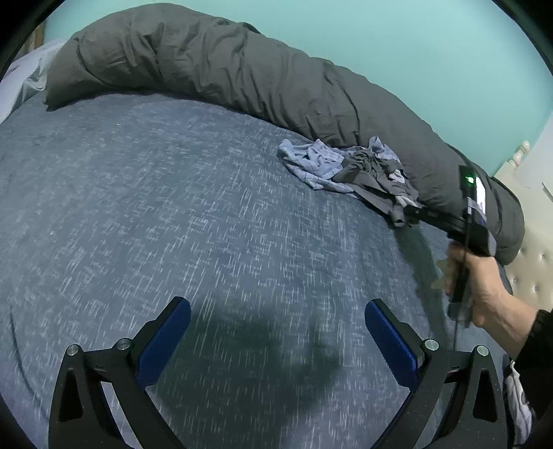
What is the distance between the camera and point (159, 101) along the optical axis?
1.001 feet

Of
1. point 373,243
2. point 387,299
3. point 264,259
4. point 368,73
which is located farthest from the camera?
point 368,73

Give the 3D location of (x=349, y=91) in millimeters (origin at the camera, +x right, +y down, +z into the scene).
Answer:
(164, -325, 379)

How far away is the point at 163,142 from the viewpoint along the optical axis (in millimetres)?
255

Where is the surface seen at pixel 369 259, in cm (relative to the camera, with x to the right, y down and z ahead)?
(13.2, 3.5, 28.4)

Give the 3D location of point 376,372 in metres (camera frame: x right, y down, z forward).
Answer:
(0.112, 0.155, 0.184)

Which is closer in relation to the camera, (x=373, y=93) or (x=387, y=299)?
(x=387, y=299)

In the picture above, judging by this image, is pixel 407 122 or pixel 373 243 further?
pixel 407 122

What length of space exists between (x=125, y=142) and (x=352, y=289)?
370mm

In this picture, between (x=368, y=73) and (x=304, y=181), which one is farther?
(x=368, y=73)

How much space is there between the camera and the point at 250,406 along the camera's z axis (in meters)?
0.130

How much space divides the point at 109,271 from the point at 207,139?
0.774ft

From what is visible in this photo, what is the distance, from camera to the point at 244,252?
0.213 meters

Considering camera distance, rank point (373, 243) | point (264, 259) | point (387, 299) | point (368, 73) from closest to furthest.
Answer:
point (264, 259)
point (387, 299)
point (373, 243)
point (368, 73)

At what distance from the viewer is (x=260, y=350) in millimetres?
163

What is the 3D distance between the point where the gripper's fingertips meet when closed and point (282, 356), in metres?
0.081

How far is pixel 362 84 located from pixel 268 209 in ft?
1.460

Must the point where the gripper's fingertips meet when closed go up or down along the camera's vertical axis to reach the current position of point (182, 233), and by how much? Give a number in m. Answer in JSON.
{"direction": "up", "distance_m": 0.037}

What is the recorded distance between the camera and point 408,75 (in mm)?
485

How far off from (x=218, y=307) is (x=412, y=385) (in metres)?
0.157

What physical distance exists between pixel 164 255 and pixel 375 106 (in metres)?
0.507

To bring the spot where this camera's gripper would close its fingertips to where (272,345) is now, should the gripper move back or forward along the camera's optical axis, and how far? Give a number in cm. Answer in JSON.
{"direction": "forward", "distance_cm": 3.9}

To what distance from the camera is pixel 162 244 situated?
182 millimetres

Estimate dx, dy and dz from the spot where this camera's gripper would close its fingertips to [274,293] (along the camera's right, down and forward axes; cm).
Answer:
(-0.2, 2.1, 7.0)

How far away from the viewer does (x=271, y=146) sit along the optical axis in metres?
0.336

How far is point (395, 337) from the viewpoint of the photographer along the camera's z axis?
0.073m

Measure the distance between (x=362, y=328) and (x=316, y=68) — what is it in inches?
20.43
